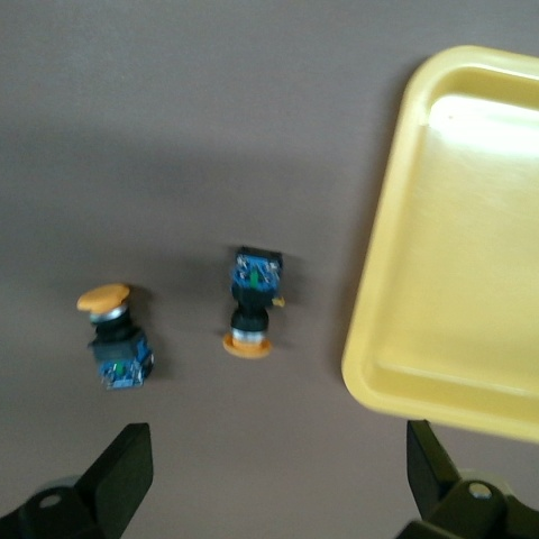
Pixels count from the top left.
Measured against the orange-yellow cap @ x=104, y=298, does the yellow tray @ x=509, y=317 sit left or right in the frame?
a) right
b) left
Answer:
a
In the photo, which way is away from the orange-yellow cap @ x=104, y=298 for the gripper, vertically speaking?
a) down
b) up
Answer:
a
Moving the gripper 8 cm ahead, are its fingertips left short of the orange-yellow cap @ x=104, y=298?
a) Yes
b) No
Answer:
a
